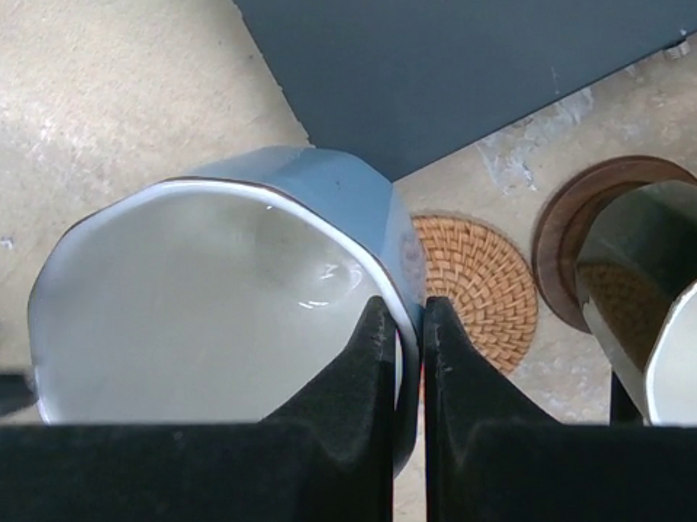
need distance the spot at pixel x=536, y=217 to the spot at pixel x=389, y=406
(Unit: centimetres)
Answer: 22.3cm.
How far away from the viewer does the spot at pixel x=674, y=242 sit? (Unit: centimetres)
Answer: 19.3cm.
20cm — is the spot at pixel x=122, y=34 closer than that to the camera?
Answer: No.
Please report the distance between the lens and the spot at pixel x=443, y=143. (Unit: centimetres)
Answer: 23.2cm.
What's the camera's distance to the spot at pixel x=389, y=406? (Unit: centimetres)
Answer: 8.4cm.
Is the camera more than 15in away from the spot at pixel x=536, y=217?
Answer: No.
